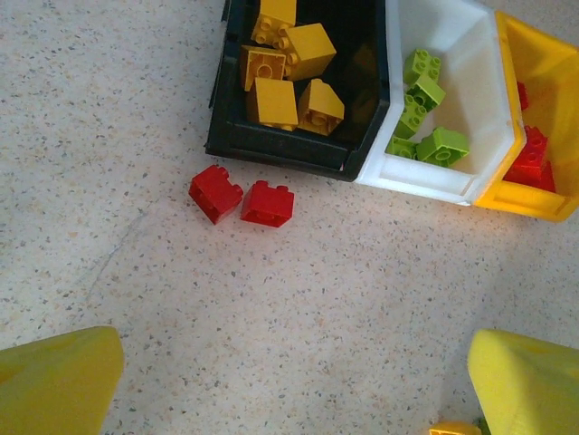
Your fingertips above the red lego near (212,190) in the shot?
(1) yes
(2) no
(2)
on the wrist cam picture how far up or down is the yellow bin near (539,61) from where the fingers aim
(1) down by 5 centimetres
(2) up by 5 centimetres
(2)
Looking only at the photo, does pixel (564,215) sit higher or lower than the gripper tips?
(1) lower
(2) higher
(2)
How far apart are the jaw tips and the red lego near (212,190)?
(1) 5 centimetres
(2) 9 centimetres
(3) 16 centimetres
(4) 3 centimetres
(3)
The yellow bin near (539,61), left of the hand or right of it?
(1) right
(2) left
(1)
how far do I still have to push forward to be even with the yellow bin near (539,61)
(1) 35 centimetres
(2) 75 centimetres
(1)
